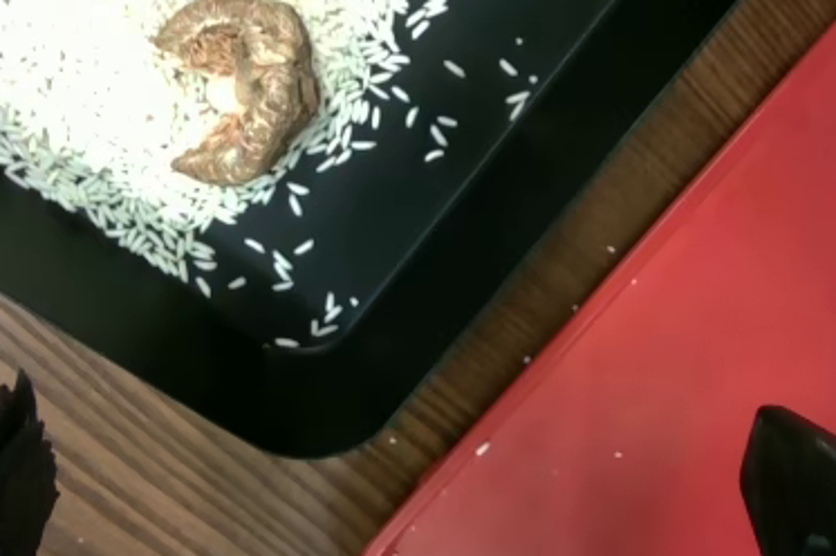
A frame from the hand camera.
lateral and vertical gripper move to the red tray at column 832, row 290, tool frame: Right: 5.8 inches; down: 2.6 inches.
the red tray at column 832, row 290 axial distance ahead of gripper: 5.3 inches.
